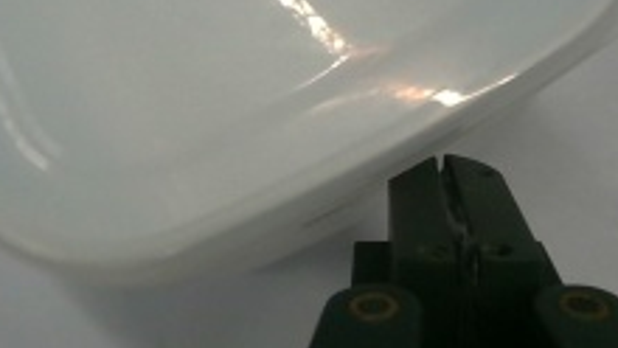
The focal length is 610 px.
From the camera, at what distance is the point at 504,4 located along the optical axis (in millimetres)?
153

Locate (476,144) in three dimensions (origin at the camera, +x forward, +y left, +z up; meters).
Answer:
(0.143, -0.040, 0.007)

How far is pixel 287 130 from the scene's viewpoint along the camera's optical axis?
144 mm

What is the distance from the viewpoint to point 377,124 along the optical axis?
0.446 feet

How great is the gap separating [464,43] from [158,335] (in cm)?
10.2

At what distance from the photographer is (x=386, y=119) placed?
0.448ft

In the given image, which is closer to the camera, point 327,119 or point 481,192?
point 481,192

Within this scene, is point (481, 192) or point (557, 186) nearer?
point (481, 192)

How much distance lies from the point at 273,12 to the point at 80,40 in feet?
0.166

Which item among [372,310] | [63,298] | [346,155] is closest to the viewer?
[372,310]

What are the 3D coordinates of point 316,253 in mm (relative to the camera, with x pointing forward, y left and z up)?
(141, -2, -18)

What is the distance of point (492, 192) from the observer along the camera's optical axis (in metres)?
0.095

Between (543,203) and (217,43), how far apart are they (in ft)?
0.299

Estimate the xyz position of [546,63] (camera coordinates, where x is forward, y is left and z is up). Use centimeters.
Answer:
(14.7, -6.0, 2.8)

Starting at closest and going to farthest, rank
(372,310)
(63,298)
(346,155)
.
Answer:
(372,310)
(346,155)
(63,298)

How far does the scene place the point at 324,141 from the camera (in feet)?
0.447

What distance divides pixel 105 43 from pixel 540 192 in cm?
11.7

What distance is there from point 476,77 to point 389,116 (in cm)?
2.6

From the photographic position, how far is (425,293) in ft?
0.254

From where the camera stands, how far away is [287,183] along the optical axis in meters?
0.136

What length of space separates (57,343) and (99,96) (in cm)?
6.1

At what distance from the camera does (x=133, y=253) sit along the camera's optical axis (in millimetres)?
152

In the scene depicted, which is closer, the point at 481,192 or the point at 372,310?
the point at 372,310
